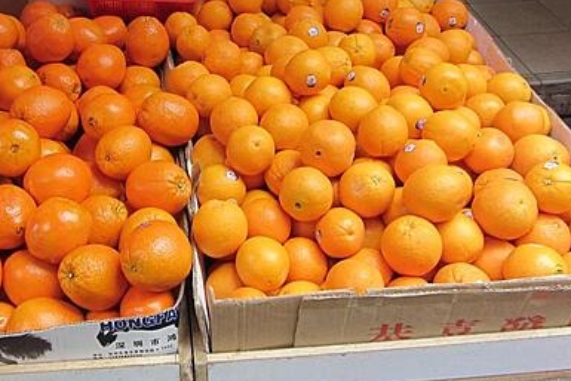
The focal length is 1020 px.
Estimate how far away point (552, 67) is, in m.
2.589
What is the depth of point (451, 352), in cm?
128.6
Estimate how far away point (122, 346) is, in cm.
126.2
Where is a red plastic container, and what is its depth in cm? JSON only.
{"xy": [137, 3], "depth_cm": 175.4}
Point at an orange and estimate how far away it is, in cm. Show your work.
Pixel: (43, 315)
Edges: (9, 319), (79, 310)
Span in pixels = sqrt((79 - 9)^2 + (319 - 310)^2) = 71 px
Real span: about 8.9 cm
Distance from the camera = focal length * real span / span in pixels = 1020 * 8.9 / 71 = 127.9 cm
